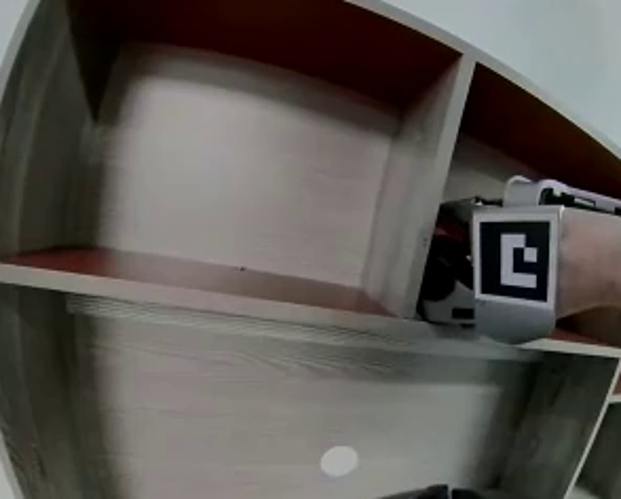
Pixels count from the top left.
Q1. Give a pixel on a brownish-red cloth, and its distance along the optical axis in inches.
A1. brownish-red cloth not found

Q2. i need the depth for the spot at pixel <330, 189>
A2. about 13.7 inches

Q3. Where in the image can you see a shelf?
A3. <182, 301>

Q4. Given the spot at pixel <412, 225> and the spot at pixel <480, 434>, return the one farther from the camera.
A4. the spot at pixel <480, 434>

